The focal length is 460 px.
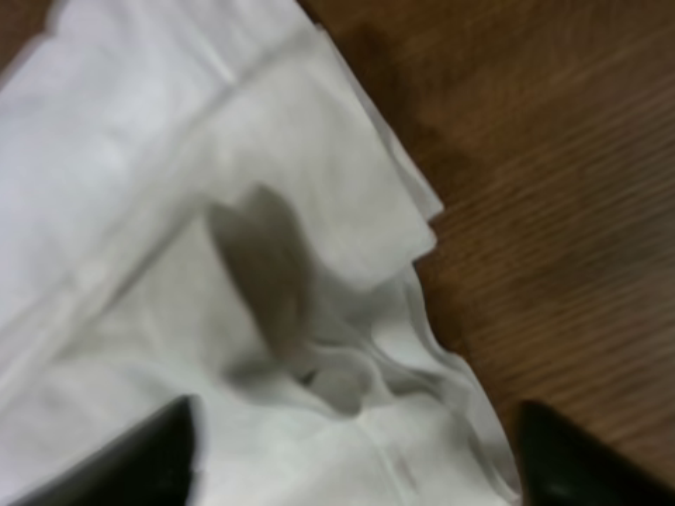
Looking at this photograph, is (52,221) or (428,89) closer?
(428,89)

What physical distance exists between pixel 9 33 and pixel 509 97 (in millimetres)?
136

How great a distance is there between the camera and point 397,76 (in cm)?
11.0

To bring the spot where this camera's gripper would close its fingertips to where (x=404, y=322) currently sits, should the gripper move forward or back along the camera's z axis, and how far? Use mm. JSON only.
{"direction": "forward", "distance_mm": 25}

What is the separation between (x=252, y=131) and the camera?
120mm

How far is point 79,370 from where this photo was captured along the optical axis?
0.145 meters

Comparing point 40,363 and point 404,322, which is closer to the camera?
point 404,322

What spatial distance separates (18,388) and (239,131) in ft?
0.370

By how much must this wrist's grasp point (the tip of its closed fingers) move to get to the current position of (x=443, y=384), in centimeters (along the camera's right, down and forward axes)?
(2.3, 0.1, 2.6)

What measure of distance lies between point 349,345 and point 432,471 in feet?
0.142

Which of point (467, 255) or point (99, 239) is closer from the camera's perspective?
point (467, 255)

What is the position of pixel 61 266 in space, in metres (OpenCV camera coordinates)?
(-0.083, 0.004, 0.141)

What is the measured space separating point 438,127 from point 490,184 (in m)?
0.019

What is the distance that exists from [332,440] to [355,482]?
0.015 metres

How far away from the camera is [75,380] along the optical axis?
0.480ft

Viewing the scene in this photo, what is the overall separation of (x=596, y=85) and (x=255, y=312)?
0.338 ft

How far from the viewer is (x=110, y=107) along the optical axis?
0.420 ft

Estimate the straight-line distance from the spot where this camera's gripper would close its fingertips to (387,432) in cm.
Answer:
3.6

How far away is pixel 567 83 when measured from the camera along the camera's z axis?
0.335ft

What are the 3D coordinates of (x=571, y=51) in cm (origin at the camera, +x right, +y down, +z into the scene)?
(5.4, -4.6, 10.1)

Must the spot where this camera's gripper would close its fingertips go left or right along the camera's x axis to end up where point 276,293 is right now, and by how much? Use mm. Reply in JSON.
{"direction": "left", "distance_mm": 22}

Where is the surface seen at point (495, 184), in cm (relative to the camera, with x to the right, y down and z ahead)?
(3.9, -1.7, 11.0)

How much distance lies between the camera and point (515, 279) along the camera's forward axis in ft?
0.371

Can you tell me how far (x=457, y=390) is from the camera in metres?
0.120

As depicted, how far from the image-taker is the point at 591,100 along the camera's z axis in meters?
0.102
